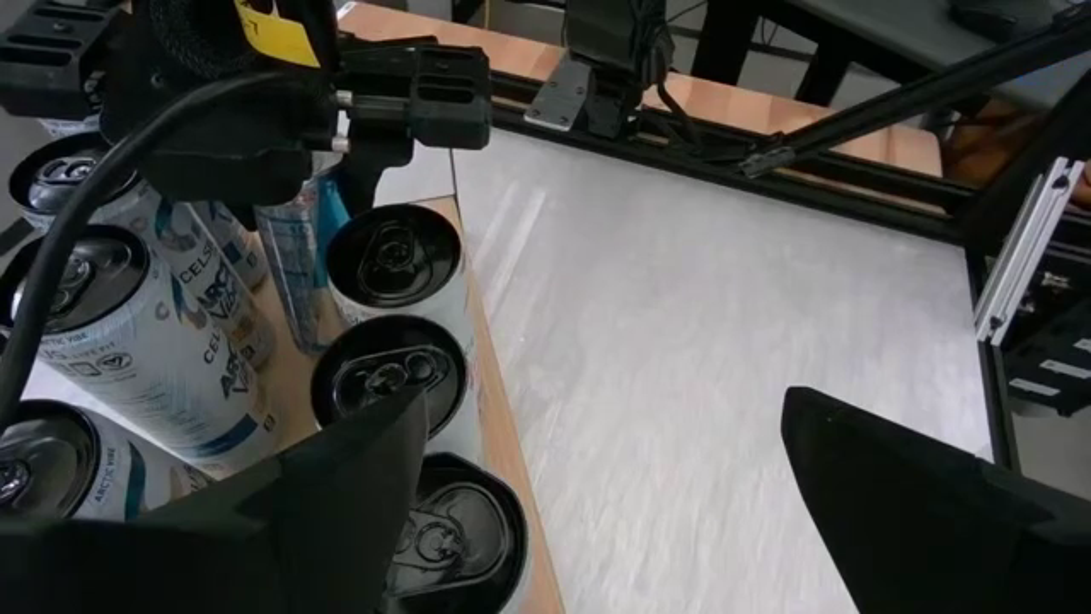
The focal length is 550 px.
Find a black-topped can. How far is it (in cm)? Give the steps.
Location: (396, 352)
Opposite edges: (320, 360), (474, 396)
Span in pixels = sqrt((474 - 320)^2 + (396 - 360)^2) = 158 px
Actual span ≈ 5.5 cm
Distance from the camera = focal length * actual span / span in pixels = 550 * 5.5 / 158 = 19.1 cm
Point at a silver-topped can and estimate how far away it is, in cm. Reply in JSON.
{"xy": [55, 169], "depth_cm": 24.5}
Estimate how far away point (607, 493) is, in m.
0.371
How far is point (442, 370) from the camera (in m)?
0.196
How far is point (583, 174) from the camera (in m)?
0.547
